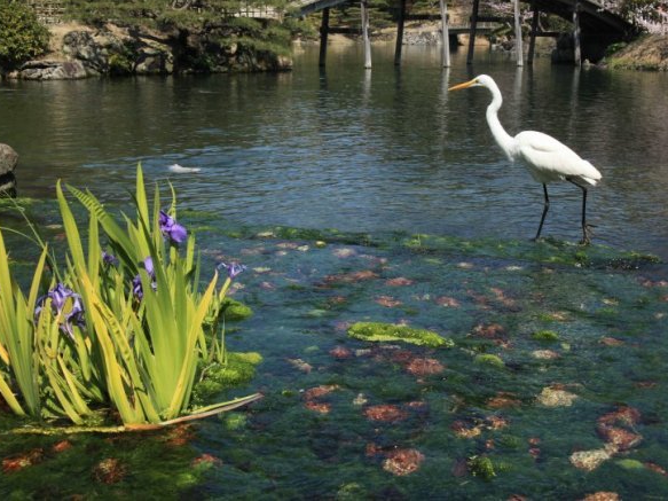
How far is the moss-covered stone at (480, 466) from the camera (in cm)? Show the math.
Edge pixels: (467, 466), (495, 466)
Physical size ≈ 15.6 cm
Apparent size = 495 - 467 = 28 px
Focal length ≈ 780 px
Distance = focal length * physical size / apparent size = 780 * 15.6 / 28 = 434.6 cm
